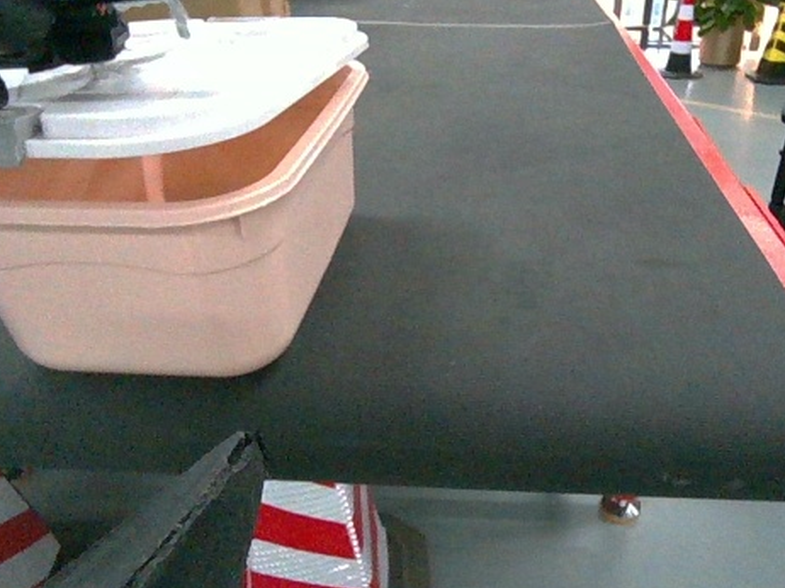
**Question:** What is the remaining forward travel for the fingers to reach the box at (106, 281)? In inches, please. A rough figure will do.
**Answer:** 11 in ahead.

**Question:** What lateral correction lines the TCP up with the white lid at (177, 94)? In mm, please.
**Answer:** Looks like 176 mm to the left.

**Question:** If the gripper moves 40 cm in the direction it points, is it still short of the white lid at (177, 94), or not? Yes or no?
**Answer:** no

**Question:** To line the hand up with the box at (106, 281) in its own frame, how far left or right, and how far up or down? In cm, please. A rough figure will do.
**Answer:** Move 23 cm to the left and 13 cm down.

